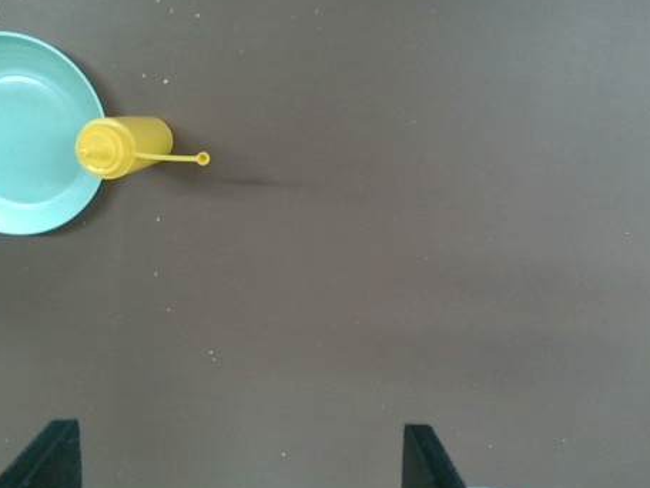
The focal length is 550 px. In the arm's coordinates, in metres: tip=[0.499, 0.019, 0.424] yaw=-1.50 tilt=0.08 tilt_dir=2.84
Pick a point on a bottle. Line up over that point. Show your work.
Bottle: pixel (124, 147)
Where the gripper would land: (280, 214)
Offset right in the image ≈ -0.116 m
Offset up in the image ≈ 0.076 m
Image right, in the arm's axes = (cos(yaw), sin(yaw)) = (cos(-1.50), sin(-1.50)) = (0.071, -0.997)
Image up, in the arm's axes = (-sin(yaw), cos(yaw)) = (0.997, 0.071)
Move = offset right × image right + offset up × image up = -0.116 × (0.071, -0.997) + 0.076 × (0.997, 0.071) = (0.068, 0.121) m
Target = tip + move = (0.499, 0.019) + (0.068, 0.121) = (0.567, 0.140) m
Distance to move = √(0.068² + 0.121²) = 0.139 m
Lined up already (within 0.02 m)? 0.139 ≥ 0.02, so no
